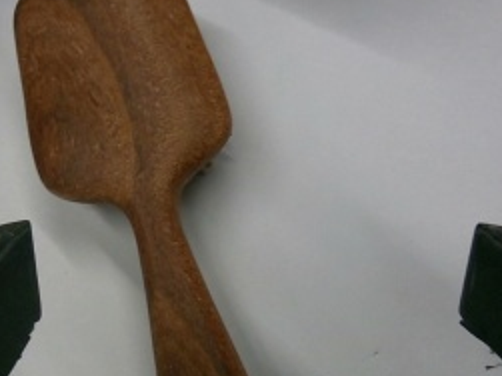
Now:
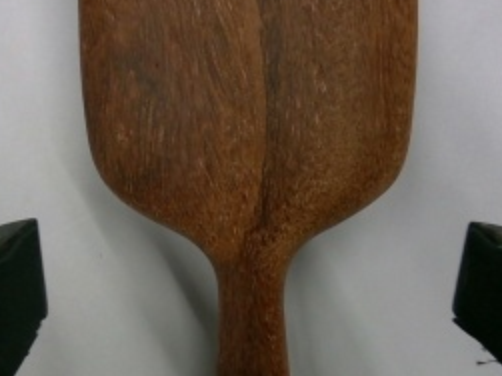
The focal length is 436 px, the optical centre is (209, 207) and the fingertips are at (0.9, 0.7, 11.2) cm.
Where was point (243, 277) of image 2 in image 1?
[141, 206]
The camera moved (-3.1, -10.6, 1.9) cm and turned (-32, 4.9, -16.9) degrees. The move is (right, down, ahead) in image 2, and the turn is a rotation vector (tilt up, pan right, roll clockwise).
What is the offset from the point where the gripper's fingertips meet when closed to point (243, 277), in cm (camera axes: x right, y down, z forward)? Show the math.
Match in image 1: (141, 206)
Lens distortion: small
Corrected for the turn = (141, 206) rotated by (32, -4.9, 16.9) degrees = (130, -99)
Parallax in y = -99 - 277 = -376 px
Pixels from centre = -99 - 207 = -306 px
Depth = (focal length * move down - pixels from centre * move ahead) / parallax = (436 * (-10.6) - (-306) * 1.9) / (-376) = (-4621.6 - (-581.4)) / (-376) = -4040.2 / (-376) = 10.7 cm
Right of the camera = (x - centre x) * depth / focal length = (243 - 209) * 10.7 / 436 = 0.8 cm
Down from the camera = (y - centre y) * depth / focal length = (277 - 207) * 10.7 / 436 = 1.7 cm
Offset = (right, down, depth) - fingertips = (0.8, 1.7, 10.7) - (0.9, 0.7, 11.2) = (-0.1, 1.0, -0.5) cm
Between the fingers? yes
